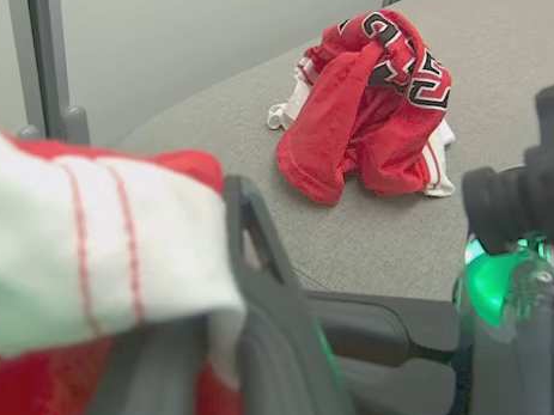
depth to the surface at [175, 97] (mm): 989
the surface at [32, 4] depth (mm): 686
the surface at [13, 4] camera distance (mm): 657
